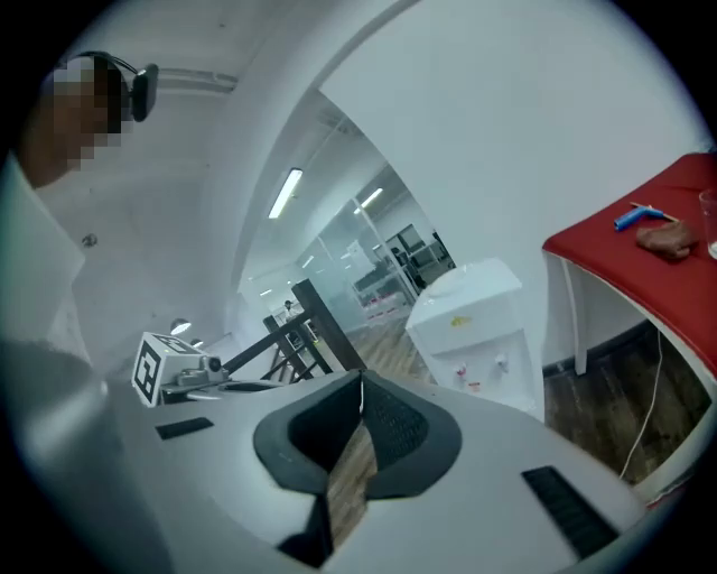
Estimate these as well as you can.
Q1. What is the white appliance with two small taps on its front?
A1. a water dispenser

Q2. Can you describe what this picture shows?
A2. A wide-angle view past a gripper's dark jaws shows an indoor space with white walls, a white appliance, a red-topped table on the right and a person at the left edge.

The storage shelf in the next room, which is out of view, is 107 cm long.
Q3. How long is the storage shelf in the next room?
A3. 107 cm

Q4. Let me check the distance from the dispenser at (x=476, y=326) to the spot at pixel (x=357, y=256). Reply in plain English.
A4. My estimate is 3.11 m.

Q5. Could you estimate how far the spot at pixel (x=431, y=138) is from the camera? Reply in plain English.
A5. Looks like 0.56 m.

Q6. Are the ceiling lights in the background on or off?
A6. The ceiling lights are on.

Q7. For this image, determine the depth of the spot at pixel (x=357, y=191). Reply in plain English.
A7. 2.72 m.

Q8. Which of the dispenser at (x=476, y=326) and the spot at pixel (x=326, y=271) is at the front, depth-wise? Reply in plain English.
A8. Going with the dispenser at (x=476, y=326).

